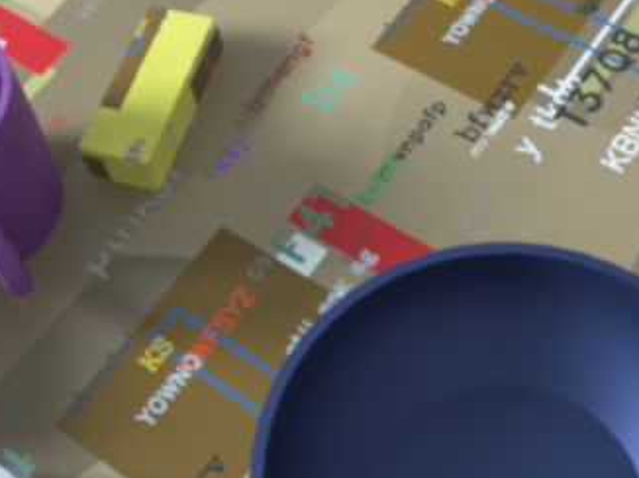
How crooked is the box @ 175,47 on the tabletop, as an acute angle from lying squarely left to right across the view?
71°.
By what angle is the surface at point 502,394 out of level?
1°.
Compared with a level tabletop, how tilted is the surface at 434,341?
42°.
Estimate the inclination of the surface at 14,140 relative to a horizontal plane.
89°.
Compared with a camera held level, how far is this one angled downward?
60°.
